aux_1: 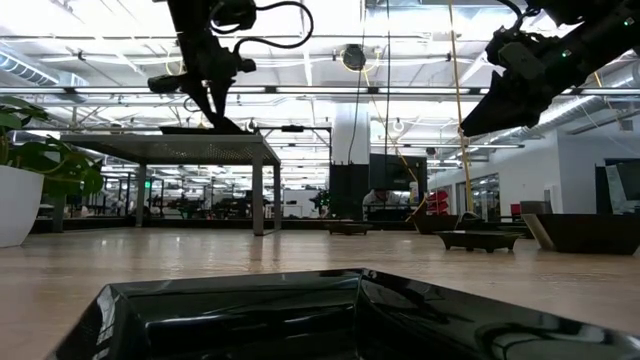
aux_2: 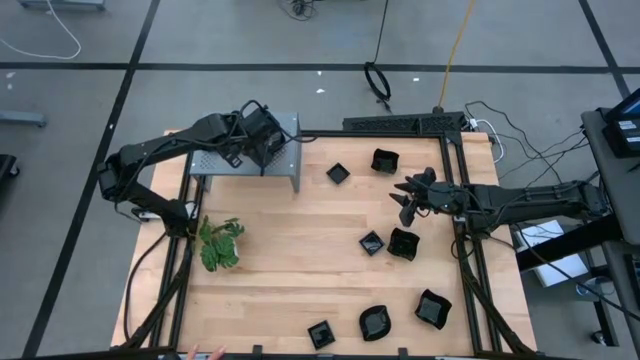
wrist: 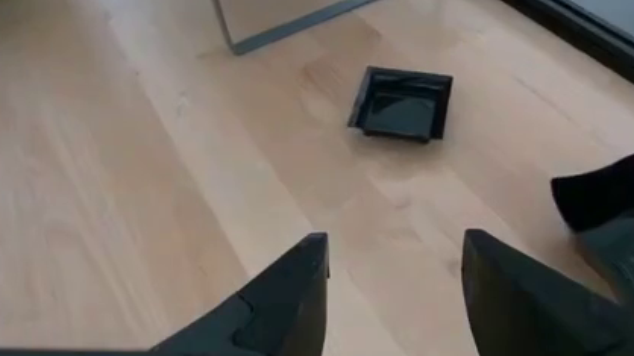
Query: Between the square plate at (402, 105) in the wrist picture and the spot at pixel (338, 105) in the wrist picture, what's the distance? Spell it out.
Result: Forty-eight millimetres
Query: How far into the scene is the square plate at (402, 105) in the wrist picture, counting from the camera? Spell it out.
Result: Three hundred thirty-eight millimetres
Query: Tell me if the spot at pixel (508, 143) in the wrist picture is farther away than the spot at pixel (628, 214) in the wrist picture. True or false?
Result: True
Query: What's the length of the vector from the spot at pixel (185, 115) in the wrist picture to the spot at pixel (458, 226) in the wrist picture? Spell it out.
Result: Two hundred ten millimetres
